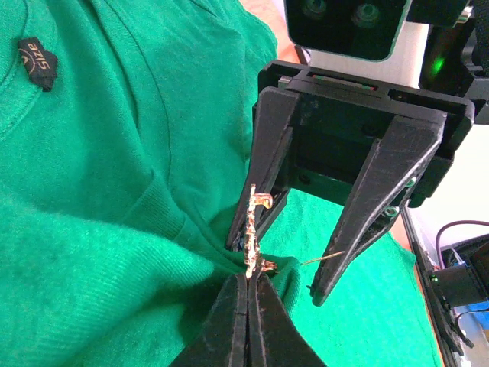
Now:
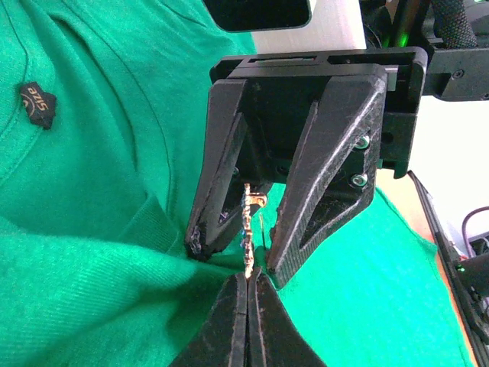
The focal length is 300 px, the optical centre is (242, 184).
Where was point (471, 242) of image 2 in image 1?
[442, 252]
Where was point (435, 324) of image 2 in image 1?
[412, 332]
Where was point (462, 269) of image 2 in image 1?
[435, 279]
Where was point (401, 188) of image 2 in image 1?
hidden
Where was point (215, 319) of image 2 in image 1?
on the gripper
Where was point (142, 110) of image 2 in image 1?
[147, 87]
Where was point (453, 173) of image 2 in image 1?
hidden
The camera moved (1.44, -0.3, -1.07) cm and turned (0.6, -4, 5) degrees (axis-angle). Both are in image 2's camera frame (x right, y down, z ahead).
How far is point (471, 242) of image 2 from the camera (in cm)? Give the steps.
Match in image 1: (442, 252)
Lens distortion: small
With the camera's turn undone = (442, 252) rotated by (-0.6, 4, -5) degrees = (480, 239)
Shift in x = 480 - 471 = 9 px, too small to triangulate
Depth: about 77.6 cm
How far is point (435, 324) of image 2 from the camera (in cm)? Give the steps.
Match in image 1: (412, 332)
Lens distortion: small
With the camera's turn undone = (412, 332) rotated by (-0.6, 4, -5) degrees = (455, 326)
Shift in x = 455 - 435 = 20 px
Pixels from centre = 455 - 242 = 213 px
Depth = (focal length * move right - pixels from centre * move ahead) / shift = (300 * 1.44 - 213 * (-1.07)) / 20 = (432 - (-227.91)) / 20 = 659.91 / 20 = 33.0 cm
